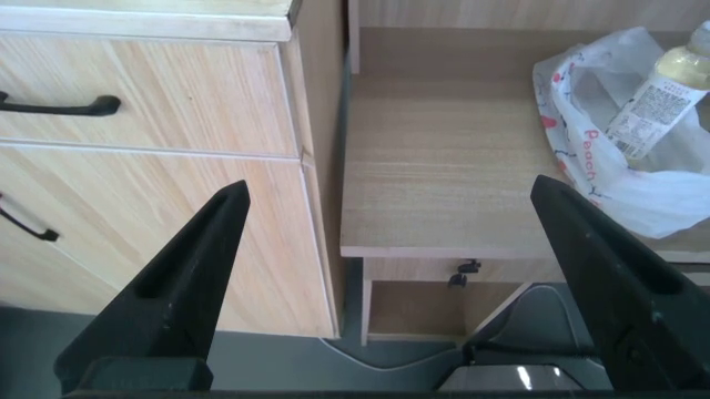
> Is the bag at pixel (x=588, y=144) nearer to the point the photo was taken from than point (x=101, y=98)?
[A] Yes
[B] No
B
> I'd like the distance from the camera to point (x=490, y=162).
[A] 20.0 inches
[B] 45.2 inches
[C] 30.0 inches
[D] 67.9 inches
A
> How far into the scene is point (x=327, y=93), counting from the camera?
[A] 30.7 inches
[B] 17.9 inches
B
